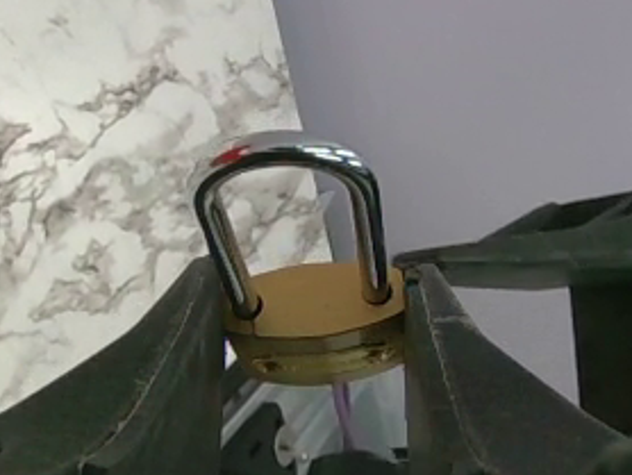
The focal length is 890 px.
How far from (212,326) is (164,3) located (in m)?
0.49

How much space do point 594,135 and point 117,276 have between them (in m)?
0.39

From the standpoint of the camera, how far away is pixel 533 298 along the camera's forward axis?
0.78m

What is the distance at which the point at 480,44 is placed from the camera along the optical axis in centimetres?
70.7

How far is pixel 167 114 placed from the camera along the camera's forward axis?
0.59 meters

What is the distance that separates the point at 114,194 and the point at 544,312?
41.2 cm

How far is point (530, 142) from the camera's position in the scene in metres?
0.72

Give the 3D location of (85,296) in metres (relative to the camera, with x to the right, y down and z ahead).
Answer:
(-0.130, 0.033, 0.513)

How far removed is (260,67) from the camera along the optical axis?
27.28 inches

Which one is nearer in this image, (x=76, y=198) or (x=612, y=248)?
(x=612, y=248)

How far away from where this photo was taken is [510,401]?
0.09 m

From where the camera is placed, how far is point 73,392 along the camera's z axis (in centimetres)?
9.4

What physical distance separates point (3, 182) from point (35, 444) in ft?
1.34

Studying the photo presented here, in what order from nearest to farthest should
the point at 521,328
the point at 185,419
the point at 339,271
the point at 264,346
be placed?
the point at 185,419 < the point at 264,346 < the point at 339,271 < the point at 521,328

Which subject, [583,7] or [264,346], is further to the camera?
[583,7]

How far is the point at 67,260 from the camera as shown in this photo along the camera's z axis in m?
0.50

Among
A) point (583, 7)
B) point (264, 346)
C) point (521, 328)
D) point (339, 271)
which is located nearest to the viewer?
point (264, 346)

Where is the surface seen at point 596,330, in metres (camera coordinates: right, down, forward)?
(0.072, 0.024, 0.229)

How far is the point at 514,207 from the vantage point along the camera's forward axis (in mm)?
749

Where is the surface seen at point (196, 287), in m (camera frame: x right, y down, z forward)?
(-0.018, 0.007, 0.135)

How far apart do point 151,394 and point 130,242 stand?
46.7cm

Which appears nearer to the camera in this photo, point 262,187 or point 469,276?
point 469,276

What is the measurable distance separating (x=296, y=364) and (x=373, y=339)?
0.04 metres
